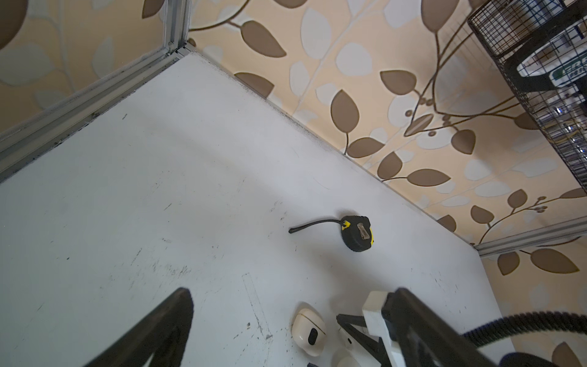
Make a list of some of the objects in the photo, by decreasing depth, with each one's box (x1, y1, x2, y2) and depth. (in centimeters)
- black tape measure: [289, 216, 374, 252], 42.0 cm
- white computer mouse: [291, 309, 327, 357], 28.9 cm

